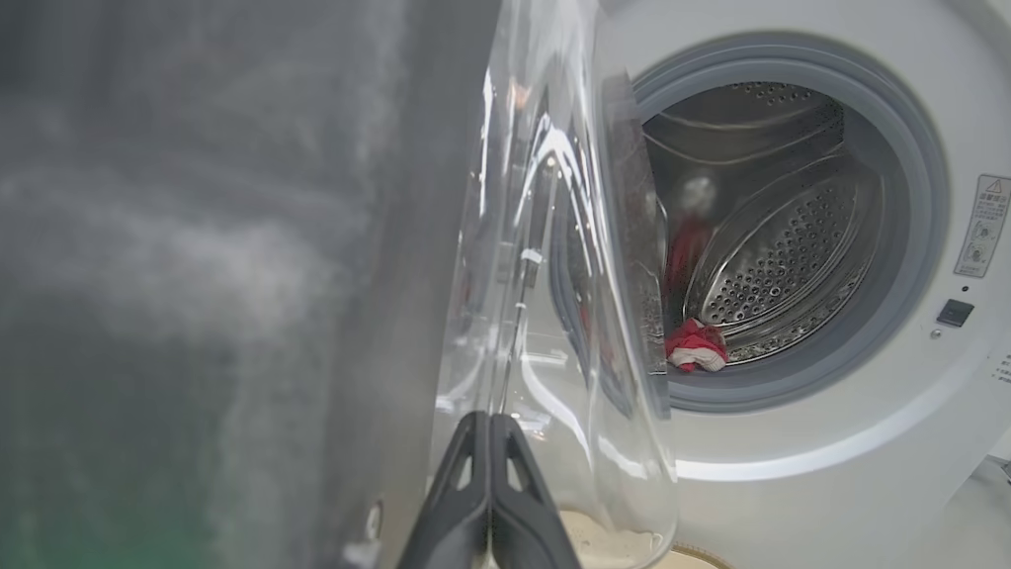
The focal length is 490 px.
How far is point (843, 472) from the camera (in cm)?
45.0
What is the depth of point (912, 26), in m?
0.306
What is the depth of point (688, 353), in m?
0.517
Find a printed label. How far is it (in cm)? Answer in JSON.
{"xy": [995, 186], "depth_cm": 33.2}
